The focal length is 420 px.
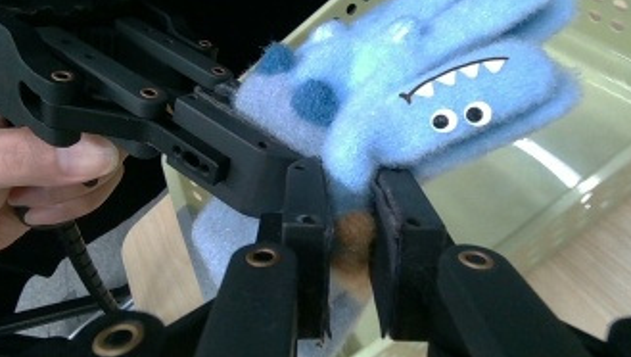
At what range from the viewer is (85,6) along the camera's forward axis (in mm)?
138

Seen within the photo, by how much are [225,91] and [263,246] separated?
3.00 inches

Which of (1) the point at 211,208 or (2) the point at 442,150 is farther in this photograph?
(1) the point at 211,208

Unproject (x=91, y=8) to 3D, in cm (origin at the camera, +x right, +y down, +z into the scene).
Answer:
(-7.8, -5.9, 13.9)

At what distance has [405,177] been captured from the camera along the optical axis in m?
0.092

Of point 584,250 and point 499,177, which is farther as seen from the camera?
point 499,177

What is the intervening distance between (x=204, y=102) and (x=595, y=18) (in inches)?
10.34

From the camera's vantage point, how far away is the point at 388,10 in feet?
0.368

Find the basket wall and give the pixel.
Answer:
(570, 189)

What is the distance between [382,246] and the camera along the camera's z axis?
0.083 meters

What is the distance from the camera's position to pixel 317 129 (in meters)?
0.111

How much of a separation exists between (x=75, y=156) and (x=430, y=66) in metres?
0.111

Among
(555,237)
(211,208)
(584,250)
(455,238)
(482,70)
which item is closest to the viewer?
(482,70)

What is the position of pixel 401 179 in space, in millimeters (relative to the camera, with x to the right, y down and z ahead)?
(19, 0, 91)

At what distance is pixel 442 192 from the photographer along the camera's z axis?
280 millimetres

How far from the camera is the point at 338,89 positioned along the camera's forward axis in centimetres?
10.1

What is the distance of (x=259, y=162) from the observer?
110 mm

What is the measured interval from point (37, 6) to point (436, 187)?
0.239 metres
